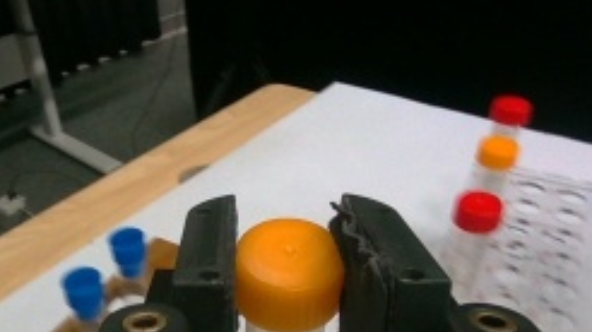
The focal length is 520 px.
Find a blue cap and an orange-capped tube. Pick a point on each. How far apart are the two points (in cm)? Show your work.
Blue cap: pixel (80, 282), depth ≈ 21.1 cm
Orange-capped tube: pixel (289, 270), depth ≈ 8.5 cm
Gap across the image ≈ 7.4 cm
Depth gap = 21.1 - 8.5 = 12.6 cm
Straight-line distance = sqrt(gap across the image^2 + depth gap^2) = sqrt(7.4^2 + 12.6^2) = 14.6 cm
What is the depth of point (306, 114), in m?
0.603
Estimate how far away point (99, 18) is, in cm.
230.5
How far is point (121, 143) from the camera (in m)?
1.833
